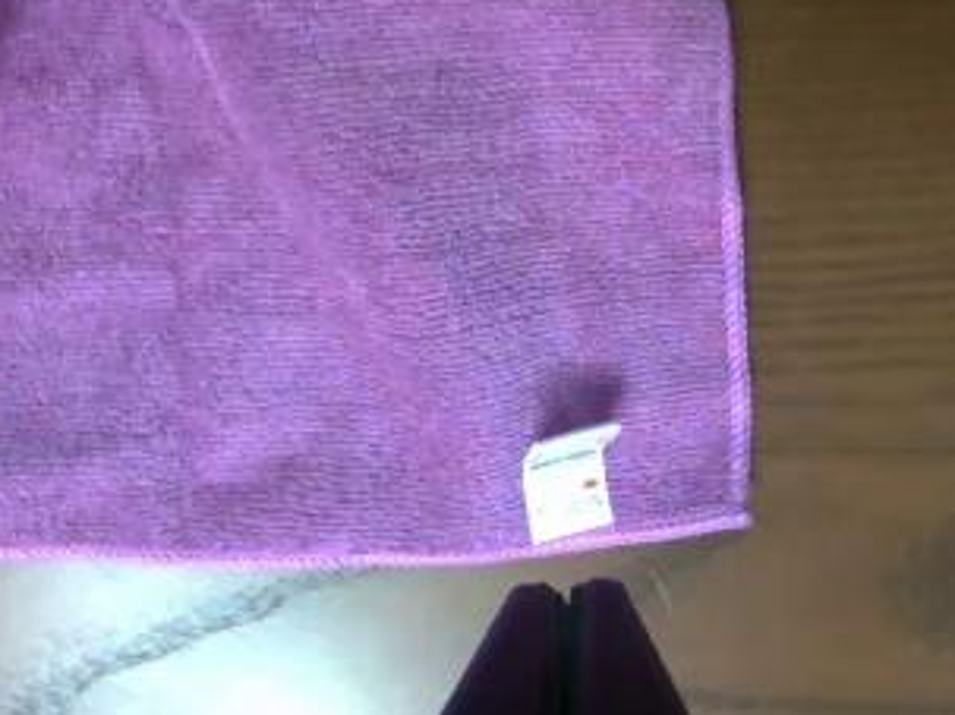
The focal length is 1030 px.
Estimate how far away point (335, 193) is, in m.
0.225
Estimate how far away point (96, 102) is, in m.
0.233
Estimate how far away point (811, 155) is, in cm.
25.3
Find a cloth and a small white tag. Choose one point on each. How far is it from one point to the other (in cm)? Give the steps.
Cloth: at (187, 196), depth: about 23.7 cm
Small white tag: at (565, 461), depth: about 24.7 cm
Difference across the image: about 10.8 cm
Depth difference = 24.7 - 23.7 = 1.0 cm
Distance = sqrt(difference across the image^2 + depth difference^2) = sqrt(10.8^2 + 1.0^2) = 10.8 cm
